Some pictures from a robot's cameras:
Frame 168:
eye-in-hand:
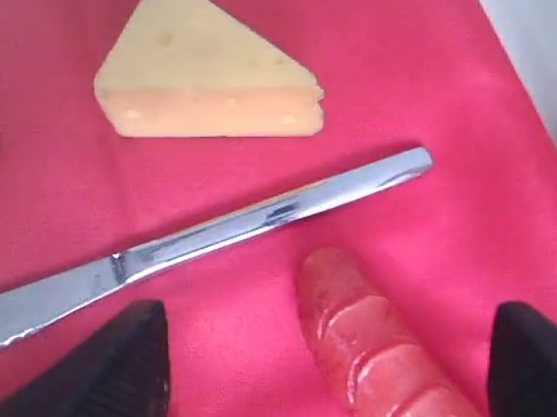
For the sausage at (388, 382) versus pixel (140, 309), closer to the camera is pixel (140, 309).
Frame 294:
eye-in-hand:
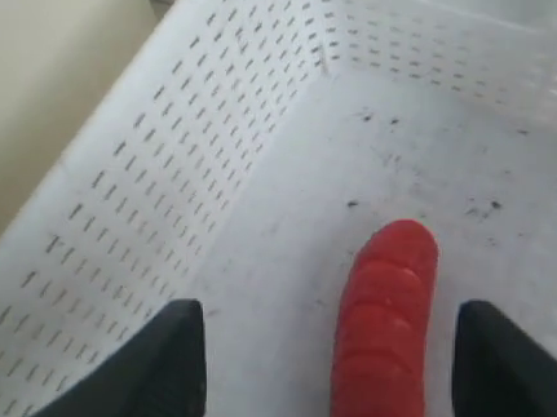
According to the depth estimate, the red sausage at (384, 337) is 187 millimetres from the camera.
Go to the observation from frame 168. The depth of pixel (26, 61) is 235 millimetres.
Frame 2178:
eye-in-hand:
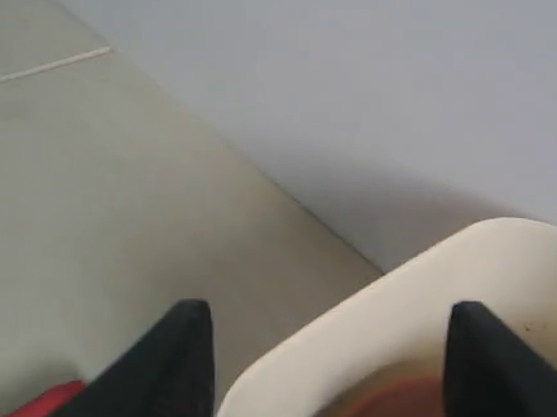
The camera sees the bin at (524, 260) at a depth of 372 millimetres.
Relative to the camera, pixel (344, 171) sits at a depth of 490 millimetres.
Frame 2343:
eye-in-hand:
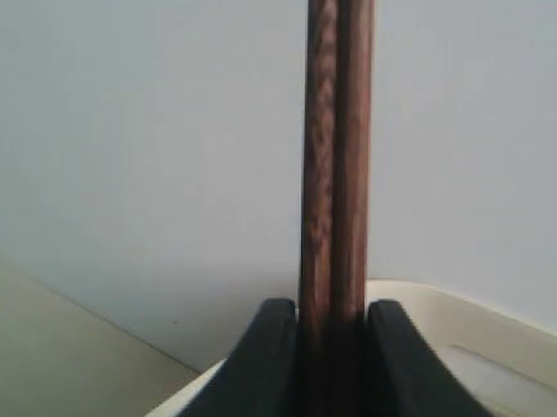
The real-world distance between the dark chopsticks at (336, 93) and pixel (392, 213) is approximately 213 millimetres.
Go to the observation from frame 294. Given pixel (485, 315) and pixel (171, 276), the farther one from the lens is pixel (171, 276).
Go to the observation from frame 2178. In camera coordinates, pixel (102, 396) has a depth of 86 millimetres.
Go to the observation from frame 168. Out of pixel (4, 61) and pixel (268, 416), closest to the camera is pixel (268, 416).
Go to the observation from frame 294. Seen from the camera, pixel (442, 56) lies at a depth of 232 millimetres.
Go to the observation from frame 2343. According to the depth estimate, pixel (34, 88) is 463 millimetres from the camera.
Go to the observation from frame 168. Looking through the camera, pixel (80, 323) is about 204 millimetres away.
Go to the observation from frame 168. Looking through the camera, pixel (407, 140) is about 224 millimetres away.
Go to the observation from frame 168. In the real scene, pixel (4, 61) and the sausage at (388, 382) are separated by 173 millimetres, point to point.
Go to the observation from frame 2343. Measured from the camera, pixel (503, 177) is 265 millimetres away.
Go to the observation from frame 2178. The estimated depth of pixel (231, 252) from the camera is 515 millimetres.
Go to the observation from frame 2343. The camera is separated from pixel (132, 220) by 450 millimetres.
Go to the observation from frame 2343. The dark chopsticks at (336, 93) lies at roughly 103 millimetres from the camera.
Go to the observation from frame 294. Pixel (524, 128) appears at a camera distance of 238 millimetres.
